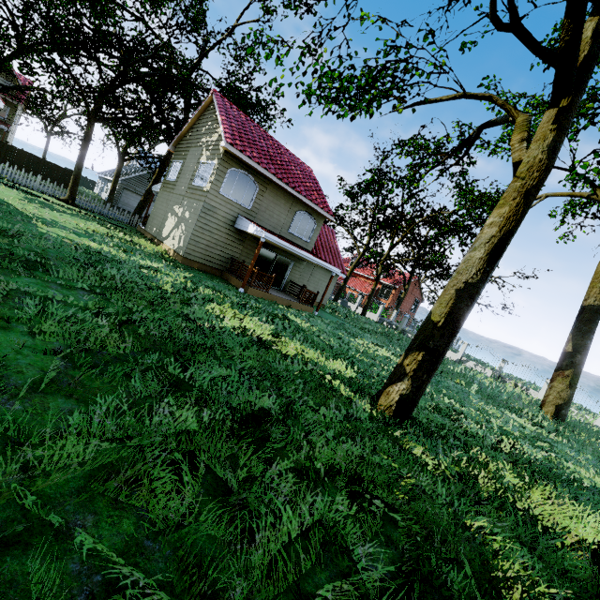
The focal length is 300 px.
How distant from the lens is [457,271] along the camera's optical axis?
22.2 feet

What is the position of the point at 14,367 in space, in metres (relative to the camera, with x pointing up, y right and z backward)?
(-0.66, -2.80, -2.94)

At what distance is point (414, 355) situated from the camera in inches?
258

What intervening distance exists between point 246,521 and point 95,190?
58370 millimetres

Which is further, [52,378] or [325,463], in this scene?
[325,463]

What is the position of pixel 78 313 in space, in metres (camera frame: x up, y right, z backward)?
(-0.22, -3.56, -4.82)

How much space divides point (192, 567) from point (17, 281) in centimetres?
542

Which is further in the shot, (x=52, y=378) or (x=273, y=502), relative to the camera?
(x=52, y=378)

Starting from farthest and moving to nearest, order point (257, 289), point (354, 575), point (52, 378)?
1. point (257, 289)
2. point (52, 378)
3. point (354, 575)

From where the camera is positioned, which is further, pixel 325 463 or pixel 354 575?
pixel 325 463

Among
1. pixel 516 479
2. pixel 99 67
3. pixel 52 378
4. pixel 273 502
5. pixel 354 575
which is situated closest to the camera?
pixel 354 575

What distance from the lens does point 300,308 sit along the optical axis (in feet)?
58.1

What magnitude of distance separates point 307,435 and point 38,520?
118 inches

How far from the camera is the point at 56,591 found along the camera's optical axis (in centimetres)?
163

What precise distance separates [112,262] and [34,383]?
7.24m

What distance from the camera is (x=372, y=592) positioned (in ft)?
7.66

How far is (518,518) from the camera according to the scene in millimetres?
4105

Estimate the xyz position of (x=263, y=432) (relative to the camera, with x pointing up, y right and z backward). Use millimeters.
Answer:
(-1654, -450, -3740)

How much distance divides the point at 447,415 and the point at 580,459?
613 cm

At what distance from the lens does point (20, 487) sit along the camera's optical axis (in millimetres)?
1892

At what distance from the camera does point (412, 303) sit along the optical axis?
54125 mm

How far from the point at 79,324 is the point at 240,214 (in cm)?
1314

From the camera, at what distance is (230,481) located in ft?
9.50
